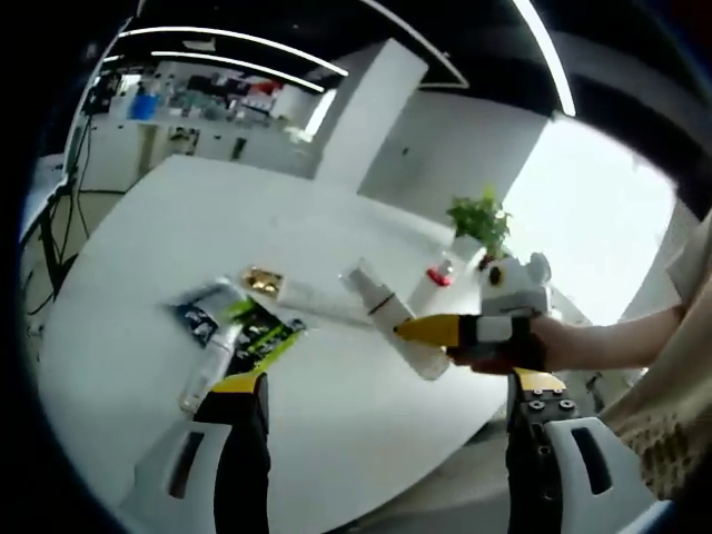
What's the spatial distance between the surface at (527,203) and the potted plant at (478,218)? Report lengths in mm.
Best guess: 1600mm.
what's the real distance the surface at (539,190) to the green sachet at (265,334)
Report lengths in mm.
Roughly 2639mm in a straight line.
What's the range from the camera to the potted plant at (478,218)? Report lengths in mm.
About 993mm from the camera.
